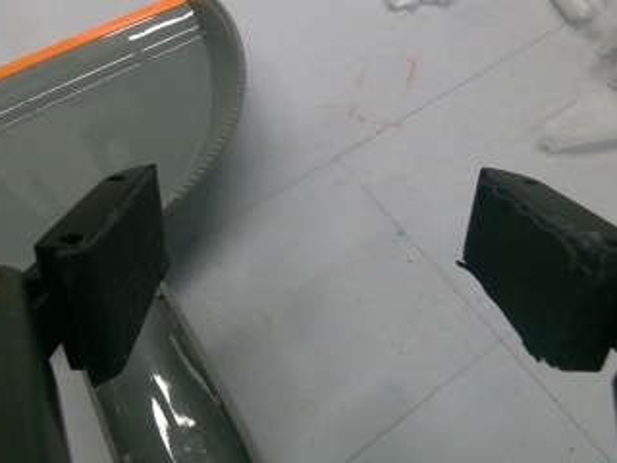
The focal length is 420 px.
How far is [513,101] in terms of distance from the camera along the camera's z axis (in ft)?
0.63

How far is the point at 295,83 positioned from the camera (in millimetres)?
198

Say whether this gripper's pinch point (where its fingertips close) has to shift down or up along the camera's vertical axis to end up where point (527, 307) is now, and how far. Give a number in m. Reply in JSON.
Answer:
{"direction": "down", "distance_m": 0.020}

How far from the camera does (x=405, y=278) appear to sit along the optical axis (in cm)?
15.3

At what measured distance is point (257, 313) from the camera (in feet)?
0.48

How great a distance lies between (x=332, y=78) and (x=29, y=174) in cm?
14.3

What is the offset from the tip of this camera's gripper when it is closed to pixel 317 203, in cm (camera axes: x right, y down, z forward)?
(0.3, -0.7, 6.0)

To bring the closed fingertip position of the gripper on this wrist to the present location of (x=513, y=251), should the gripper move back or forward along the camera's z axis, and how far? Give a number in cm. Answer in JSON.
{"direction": "back", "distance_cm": 1.9}

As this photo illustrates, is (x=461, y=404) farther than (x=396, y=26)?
No

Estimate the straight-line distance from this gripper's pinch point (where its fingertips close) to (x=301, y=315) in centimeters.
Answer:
5.2

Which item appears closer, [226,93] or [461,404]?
[461,404]

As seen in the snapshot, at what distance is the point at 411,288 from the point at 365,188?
45 millimetres

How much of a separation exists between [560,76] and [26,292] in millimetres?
224

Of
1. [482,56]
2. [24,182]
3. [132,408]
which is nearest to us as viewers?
[132,408]

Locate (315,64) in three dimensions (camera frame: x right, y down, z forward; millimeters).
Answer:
(3, -81, 204)

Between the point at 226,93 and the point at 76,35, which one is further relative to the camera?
the point at 76,35

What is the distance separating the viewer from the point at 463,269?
15.4cm

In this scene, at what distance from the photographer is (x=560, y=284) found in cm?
7.7

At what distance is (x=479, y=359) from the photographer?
140 millimetres

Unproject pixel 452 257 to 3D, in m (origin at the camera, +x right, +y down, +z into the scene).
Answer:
(0.053, 0.010, 0.156)

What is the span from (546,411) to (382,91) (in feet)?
0.47

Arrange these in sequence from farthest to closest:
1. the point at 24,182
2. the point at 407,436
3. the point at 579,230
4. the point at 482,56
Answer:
the point at 482,56
the point at 24,182
the point at 407,436
the point at 579,230

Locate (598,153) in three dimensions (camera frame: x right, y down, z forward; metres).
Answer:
(0.120, -0.032, 0.177)

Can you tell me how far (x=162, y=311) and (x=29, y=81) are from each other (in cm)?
16.2

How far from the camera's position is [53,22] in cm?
22.1

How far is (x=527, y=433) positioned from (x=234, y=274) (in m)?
0.11

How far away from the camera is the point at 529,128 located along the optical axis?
0.18 m
